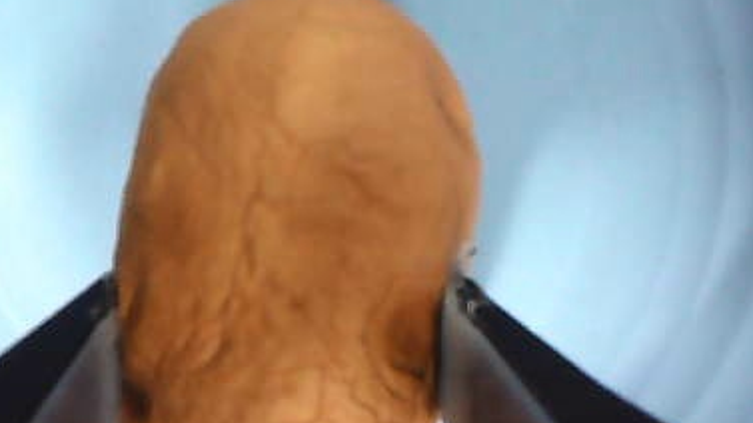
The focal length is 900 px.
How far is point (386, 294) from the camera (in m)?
0.113
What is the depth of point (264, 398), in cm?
10.9
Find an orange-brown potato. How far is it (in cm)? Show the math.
Location: (302, 192)
Endpoints: (116, 259), (436, 321)
Size in pixels = √((436 - 116)² + (321 - 259)²) = 326 px
Actual size ≈ 4.3 cm
Distance = focal length · actual size / size in pixels = 900 · 4.3 / 326 = 11.9 cm
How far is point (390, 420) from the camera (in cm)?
11.3
